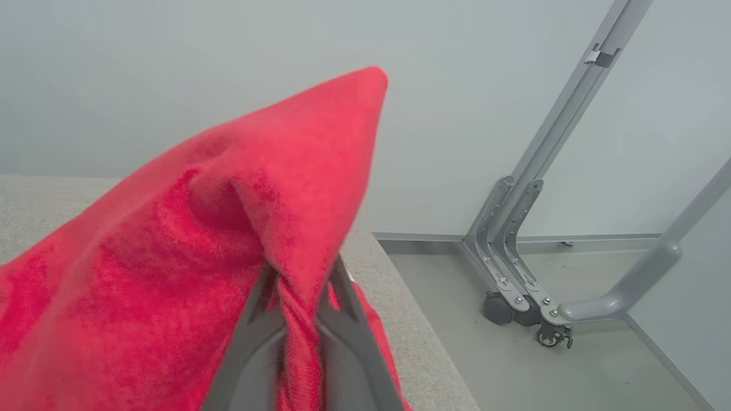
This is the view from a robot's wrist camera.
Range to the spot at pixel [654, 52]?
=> about 82.1cm
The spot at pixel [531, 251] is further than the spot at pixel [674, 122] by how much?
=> about 14.8cm
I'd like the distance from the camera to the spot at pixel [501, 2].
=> about 67.9cm
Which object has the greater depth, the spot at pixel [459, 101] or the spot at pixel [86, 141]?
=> the spot at pixel [459, 101]
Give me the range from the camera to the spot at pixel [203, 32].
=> about 54.5cm
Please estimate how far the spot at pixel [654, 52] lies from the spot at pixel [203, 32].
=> about 76.8cm
